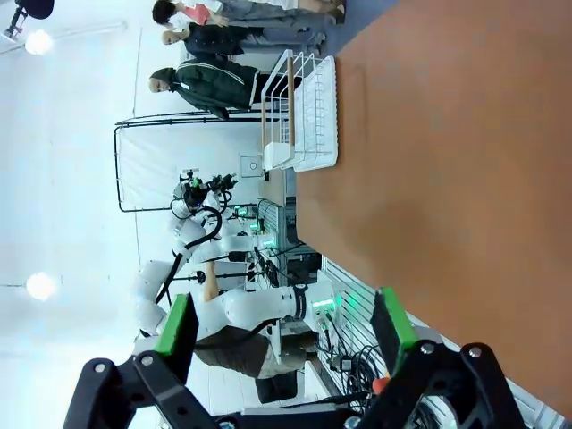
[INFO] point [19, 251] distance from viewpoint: 14 ft
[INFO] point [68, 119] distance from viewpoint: 15 ft
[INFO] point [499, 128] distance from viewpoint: 1 ft
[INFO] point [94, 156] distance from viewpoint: 15 ft
